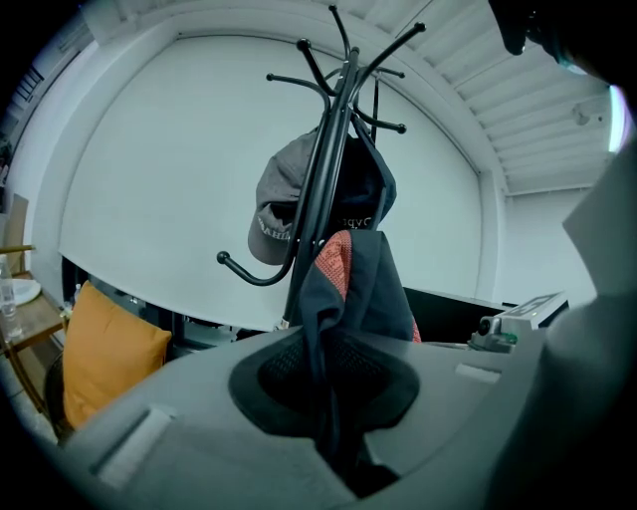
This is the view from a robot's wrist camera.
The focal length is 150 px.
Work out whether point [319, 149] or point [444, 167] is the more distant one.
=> Point [444, 167].
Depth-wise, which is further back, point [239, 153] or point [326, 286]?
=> Point [239, 153].
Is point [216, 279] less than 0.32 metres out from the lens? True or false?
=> False.
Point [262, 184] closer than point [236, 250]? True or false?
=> True.
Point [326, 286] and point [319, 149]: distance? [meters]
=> 0.211 metres.
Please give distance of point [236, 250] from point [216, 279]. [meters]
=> 0.131 metres.
